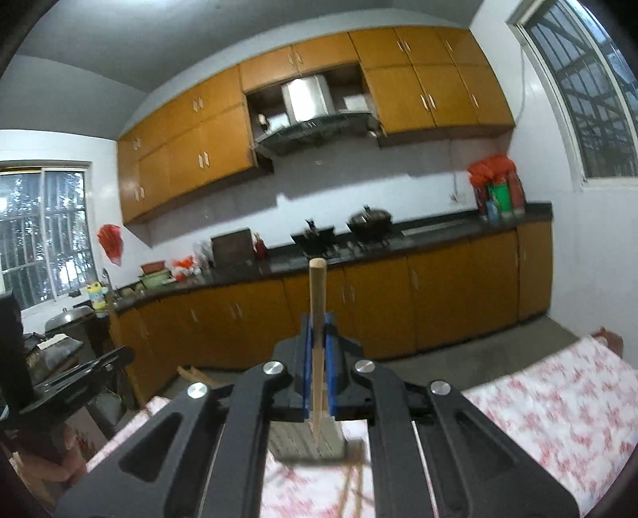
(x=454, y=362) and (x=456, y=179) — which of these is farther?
(x=456, y=179)

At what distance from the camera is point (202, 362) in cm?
178.7

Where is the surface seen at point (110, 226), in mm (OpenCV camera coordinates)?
(-1961, -314, 1695)

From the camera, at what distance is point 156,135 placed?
168.8 cm

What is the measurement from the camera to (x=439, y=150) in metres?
1.705

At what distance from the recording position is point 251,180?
1981 mm

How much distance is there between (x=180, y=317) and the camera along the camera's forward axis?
5.657 ft

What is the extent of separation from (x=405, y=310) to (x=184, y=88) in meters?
2.648

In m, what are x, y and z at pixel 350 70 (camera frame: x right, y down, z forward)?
(0.252, -1.448, 1.451)

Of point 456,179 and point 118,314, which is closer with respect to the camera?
point 118,314

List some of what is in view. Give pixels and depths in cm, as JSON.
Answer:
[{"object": "grey slotted holder", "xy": [307, 444], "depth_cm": 30.4}]

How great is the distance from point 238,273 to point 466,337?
1.683 m

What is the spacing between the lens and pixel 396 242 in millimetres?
1533

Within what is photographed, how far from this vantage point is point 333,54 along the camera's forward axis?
134.8 cm

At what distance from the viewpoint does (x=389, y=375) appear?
74mm

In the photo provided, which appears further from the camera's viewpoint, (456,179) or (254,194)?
(254,194)

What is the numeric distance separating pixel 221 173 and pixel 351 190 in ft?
3.373

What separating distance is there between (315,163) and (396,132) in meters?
0.728
